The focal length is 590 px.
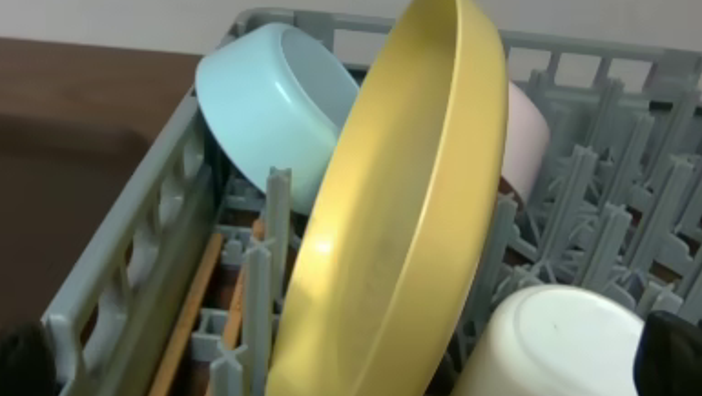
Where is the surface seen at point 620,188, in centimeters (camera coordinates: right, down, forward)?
(18.2, -0.7, 40.5)

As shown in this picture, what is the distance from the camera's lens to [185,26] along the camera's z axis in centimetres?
58.9

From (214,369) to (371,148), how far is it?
137 millimetres

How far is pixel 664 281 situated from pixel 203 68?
30.8 centimetres

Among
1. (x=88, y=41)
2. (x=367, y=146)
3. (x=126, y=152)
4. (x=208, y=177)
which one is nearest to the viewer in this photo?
(x=367, y=146)

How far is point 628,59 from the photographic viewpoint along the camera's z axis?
451 mm

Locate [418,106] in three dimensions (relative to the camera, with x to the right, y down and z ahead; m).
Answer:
(0.030, -0.041, 0.262)

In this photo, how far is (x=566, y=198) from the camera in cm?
33.9

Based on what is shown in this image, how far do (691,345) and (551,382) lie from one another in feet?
0.329

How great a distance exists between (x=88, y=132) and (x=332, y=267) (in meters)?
0.264

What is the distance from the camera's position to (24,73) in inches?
20.99

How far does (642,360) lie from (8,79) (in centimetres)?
57.2

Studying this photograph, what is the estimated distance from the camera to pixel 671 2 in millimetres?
580

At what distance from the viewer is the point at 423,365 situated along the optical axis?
0.143 meters

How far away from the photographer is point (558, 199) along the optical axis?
34.6 cm

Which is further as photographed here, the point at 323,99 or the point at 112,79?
the point at 112,79

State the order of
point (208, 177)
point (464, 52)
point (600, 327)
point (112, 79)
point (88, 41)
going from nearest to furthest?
1. point (464, 52)
2. point (600, 327)
3. point (208, 177)
4. point (112, 79)
5. point (88, 41)

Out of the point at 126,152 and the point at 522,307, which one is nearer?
the point at 522,307

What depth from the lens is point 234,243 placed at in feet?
1.149

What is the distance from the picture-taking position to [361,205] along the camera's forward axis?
288mm

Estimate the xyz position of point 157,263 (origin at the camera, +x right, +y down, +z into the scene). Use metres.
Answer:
(-0.086, 0.029, 0.264)

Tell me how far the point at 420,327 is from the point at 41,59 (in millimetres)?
557

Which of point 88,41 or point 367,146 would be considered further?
point 88,41
